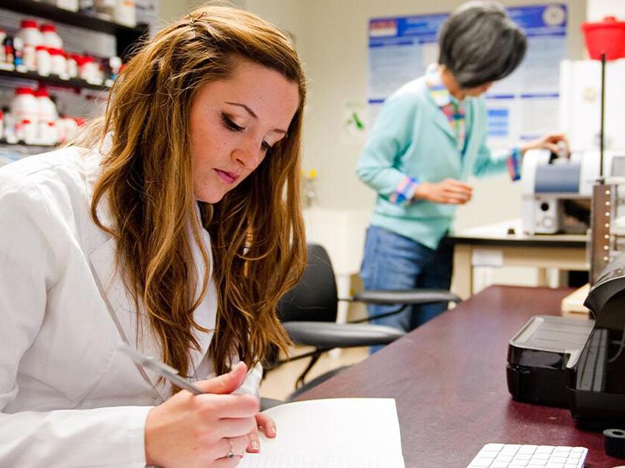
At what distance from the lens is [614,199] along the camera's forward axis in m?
1.80

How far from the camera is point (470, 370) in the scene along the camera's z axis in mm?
1319

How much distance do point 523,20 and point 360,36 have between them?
1.05 m

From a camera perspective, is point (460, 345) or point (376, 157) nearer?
point (460, 345)

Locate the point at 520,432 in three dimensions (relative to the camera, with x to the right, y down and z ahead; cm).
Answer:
(29, 27, 100)

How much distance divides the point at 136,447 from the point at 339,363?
11.6ft

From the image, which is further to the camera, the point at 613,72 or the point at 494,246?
the point at 613,72

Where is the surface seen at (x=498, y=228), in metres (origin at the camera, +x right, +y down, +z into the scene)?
(0.77, -0.02, 3.02)

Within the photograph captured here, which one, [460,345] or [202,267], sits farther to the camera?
[460,345]

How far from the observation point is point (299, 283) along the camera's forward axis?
2042 millimetres

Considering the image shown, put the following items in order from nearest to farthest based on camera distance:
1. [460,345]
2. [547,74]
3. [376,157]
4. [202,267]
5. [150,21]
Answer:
[202,267] < [460,345] < [376,157] < [150,21] < [547,74]

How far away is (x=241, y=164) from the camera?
104 cm

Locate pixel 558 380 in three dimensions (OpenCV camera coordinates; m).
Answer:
(0.37, 0.22, 1.11)

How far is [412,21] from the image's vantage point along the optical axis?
4744mm

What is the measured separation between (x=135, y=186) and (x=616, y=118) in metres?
3.42

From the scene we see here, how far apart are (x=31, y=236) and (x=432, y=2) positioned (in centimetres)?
424

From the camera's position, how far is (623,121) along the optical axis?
12.6 feet

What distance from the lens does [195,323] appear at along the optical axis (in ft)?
3.54

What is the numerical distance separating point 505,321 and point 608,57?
2619mm

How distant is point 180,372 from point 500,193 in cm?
375

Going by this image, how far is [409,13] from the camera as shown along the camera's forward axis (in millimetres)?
4744

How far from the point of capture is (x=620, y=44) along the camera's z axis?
12.5 ft

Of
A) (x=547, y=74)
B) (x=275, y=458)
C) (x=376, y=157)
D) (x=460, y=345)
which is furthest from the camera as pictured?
(x=547, y=74)
